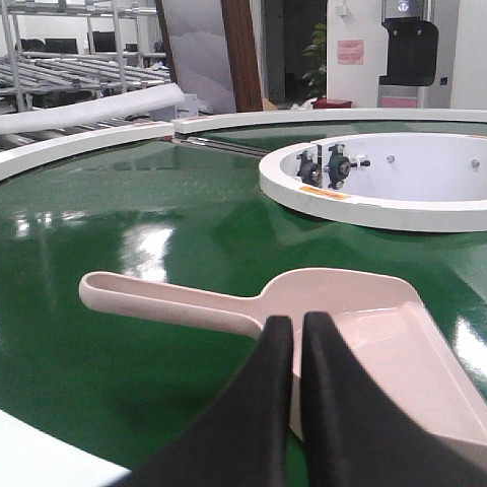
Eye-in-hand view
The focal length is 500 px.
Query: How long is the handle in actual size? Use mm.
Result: 120
